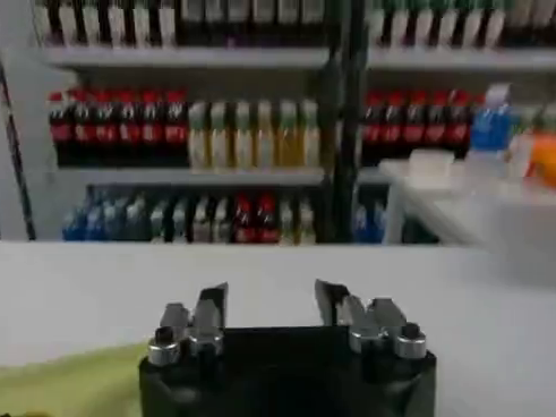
If I'm looking through this camera, how far away is the spot at pixel (479, 73)?
About 115.7 cm
If I'm looking through this camera, how far away is the spot at pixel (8, 168)?
About 179.4 cm
If I'm looking through this camera, how far away is the spot at pixel (263, 130)?
About 111.7 cm
If I'm looking through this camera, how far away is the spot at pixel (195, 222)?
About 109.0 cm
If I'm looking through this camera, how far away is the spot at pixel (202, 195)?
About 121.6 cm
If I'm looking through this camera, how far away is the spot at pixel (275, 96)?
About 117.2 cm
